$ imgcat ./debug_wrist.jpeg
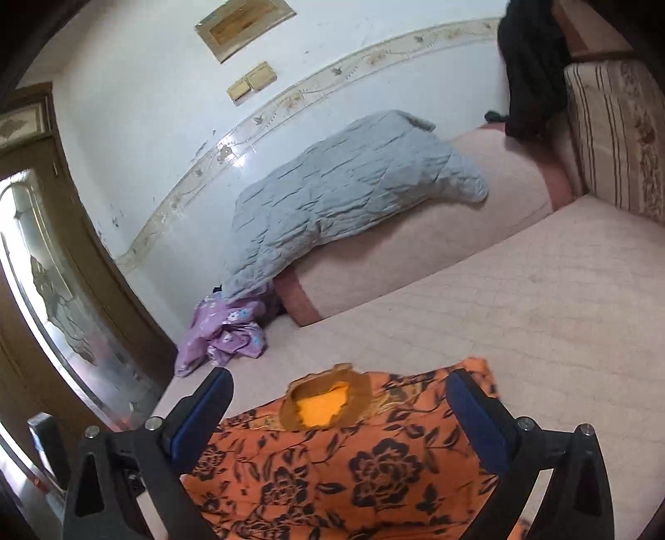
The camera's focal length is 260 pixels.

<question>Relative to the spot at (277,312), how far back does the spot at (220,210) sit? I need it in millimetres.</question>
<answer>139</answer>
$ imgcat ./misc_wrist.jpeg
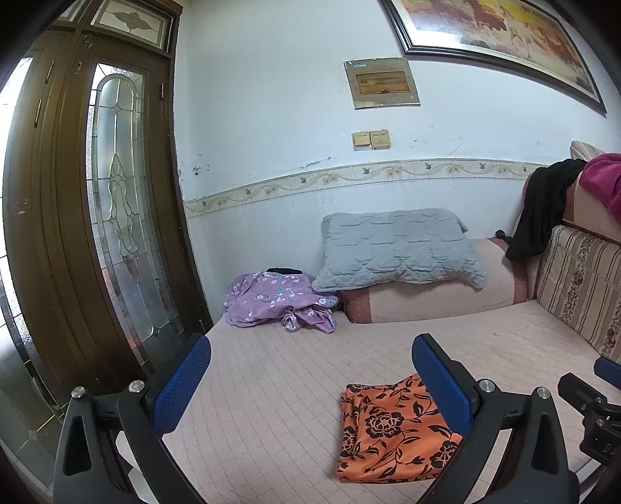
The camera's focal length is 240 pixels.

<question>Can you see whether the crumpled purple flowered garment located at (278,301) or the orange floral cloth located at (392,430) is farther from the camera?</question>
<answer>crumpled purple flowered garment</answer>
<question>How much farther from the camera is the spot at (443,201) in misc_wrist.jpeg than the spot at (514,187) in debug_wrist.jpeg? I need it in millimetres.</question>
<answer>565</answer>
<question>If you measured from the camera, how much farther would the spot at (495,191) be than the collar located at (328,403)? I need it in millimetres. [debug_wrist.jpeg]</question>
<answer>82</answer>
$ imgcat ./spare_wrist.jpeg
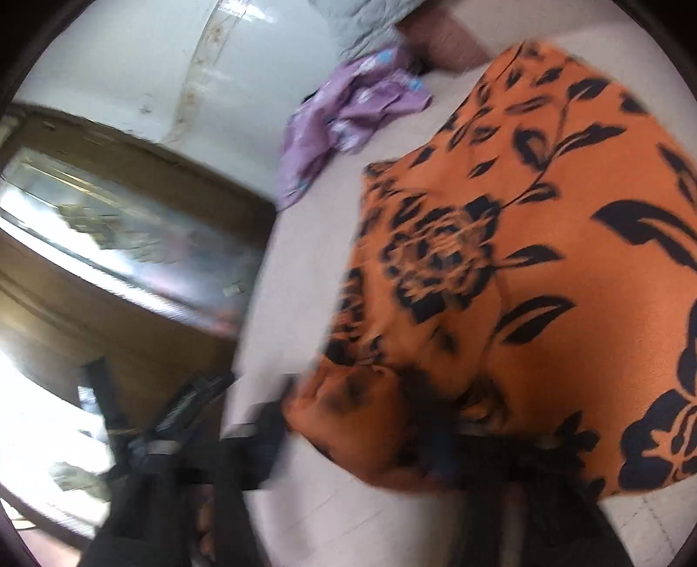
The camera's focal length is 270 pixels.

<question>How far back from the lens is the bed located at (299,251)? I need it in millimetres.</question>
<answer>451</answer>
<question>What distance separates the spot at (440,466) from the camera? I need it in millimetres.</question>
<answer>67</answer>
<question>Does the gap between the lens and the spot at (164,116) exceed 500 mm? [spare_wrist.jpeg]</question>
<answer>yes</answer>
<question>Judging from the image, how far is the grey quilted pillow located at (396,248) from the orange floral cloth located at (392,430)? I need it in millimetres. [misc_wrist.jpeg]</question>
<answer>605</answer>
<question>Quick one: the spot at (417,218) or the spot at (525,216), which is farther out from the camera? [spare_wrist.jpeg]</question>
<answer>spot at (417,218)</answer>
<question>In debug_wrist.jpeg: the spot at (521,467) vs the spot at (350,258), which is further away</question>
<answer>spot at (350,258)</answer>
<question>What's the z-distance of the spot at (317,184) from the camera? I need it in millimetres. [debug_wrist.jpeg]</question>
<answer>474</answer>
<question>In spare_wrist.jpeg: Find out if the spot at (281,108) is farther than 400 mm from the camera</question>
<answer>yes</answer>
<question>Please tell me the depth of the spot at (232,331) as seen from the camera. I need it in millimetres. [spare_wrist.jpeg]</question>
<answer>858</answer>
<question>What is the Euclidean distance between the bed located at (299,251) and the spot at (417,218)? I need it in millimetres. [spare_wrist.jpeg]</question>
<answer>329</answer>
